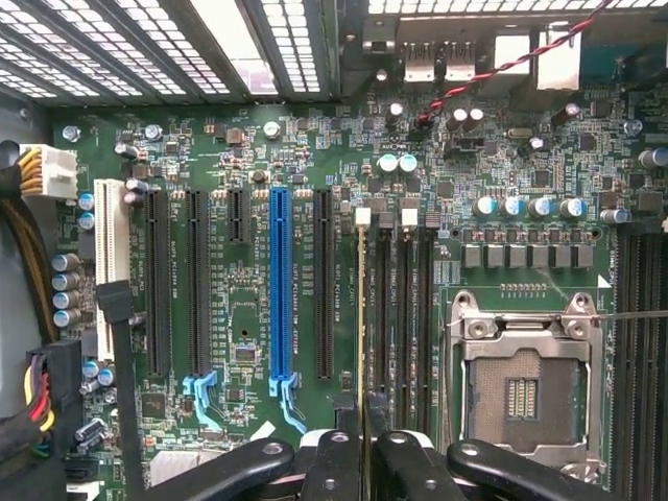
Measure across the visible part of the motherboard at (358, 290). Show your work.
Physical span ≈ 26.6 cm
Endpoints: (63, 299), (615, 283)
Span in the image = √((615 − 63)² + (299 − 283)²) = 552 px
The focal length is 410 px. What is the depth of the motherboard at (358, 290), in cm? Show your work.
Distance from the camera = focal length × physical span ÷ span in the image = 410 × 26.6 ÷ 552 = 19.8 cm
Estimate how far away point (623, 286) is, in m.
0.192
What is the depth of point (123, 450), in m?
0.200
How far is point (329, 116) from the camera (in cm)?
19.8
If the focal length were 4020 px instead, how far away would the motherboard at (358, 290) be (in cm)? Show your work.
Distance from the camera = focal length × physical span ÷ span in the image = 4020 × 26.6 ÷ 552 = 193.7 cm
